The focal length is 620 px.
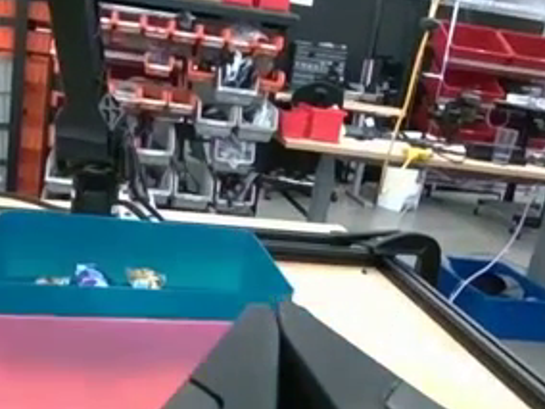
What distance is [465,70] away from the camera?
3964mm

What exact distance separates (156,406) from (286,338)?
0.354 meters

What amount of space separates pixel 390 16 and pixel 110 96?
4.009m

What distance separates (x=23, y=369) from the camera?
38.4 cm

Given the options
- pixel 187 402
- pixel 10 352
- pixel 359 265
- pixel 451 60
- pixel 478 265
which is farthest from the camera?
pixel 451 60

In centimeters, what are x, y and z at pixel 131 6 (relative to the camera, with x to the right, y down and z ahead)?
(-51.2, -71.0, 220.5)

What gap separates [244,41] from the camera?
226.8cm

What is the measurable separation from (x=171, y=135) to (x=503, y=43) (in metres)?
2.634

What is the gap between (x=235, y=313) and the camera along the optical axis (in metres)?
0.481

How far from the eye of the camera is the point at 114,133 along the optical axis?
693 millimetres

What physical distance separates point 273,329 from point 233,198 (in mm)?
2338

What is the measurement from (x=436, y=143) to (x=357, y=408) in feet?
9.893

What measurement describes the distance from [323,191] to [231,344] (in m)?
2.723

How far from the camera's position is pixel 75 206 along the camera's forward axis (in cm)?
71.9

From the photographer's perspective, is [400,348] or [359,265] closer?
[400,348]

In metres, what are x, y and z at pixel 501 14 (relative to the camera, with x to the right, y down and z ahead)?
(1.740, -1.457, 4.989)

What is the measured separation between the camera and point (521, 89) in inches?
158.52

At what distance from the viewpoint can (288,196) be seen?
3616mm

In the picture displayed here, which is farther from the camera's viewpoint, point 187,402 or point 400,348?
point 400,348

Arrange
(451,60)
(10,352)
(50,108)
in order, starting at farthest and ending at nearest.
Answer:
(451,60) > (50,108) > (10,352)

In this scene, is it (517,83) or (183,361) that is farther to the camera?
(517,83)

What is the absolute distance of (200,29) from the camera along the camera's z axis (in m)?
2.224

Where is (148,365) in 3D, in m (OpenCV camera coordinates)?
(-0.084, 0.109, 0.410)
